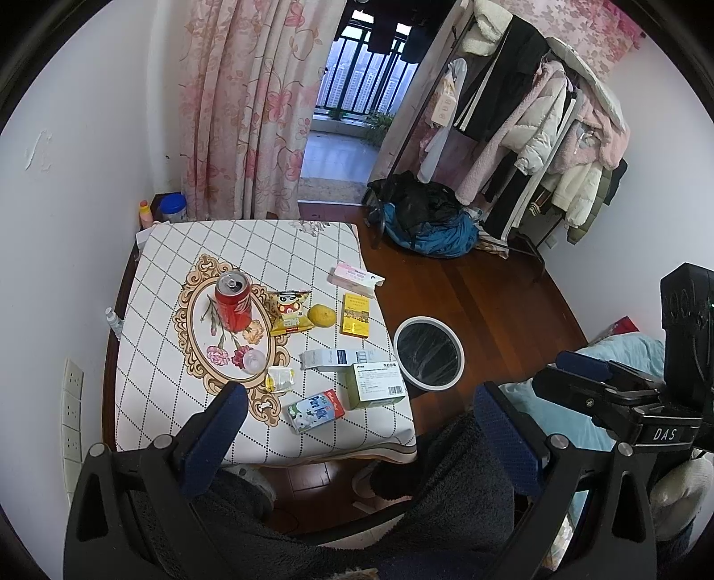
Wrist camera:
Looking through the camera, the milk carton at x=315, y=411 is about 421 millimeters away.
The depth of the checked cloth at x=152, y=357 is 399 millimeters.
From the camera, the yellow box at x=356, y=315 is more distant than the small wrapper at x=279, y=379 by 135 millimeters.
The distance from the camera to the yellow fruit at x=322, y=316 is 538 millimeters.
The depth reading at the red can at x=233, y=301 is 413 millimeters.
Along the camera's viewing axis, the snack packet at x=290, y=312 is 503 millimeters out.
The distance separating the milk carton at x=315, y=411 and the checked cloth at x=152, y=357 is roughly 325 millimeters.
